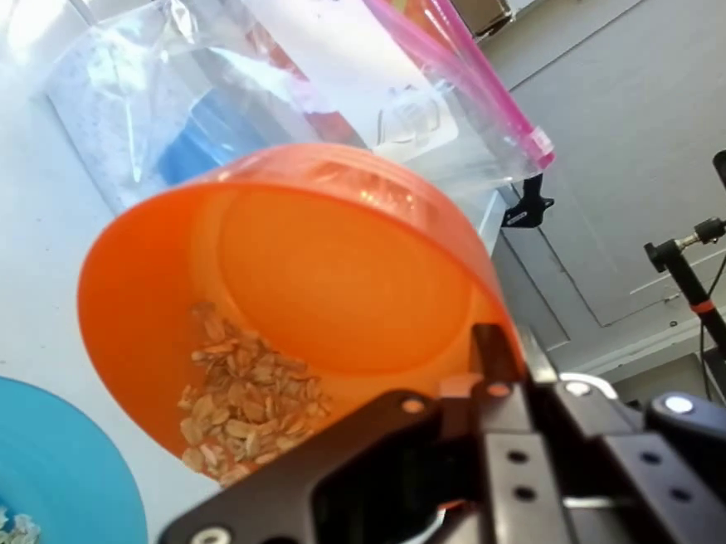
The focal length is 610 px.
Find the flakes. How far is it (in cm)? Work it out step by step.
Position in the image: (250, 402)
Edges: (193, 469), (271, 348)
Span in the image = √((271 − 193)² + (469 − 348)²) = 144 px
Real span ≈ 4.6 cm
Depth = focal length × real span / span in the image = 610 × 4.6 / 144 = 19.5 cm
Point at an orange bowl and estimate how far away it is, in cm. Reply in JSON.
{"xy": [342, 279], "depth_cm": 18.9}
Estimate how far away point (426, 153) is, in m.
0.33
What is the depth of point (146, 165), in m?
0.36
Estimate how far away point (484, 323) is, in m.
0.16
